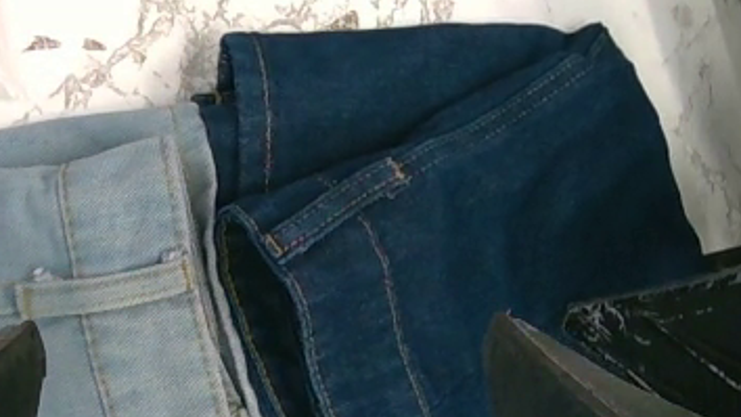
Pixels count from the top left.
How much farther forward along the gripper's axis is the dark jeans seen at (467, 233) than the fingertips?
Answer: 4.6 inches
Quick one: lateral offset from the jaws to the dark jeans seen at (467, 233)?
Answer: 3.0 inches right
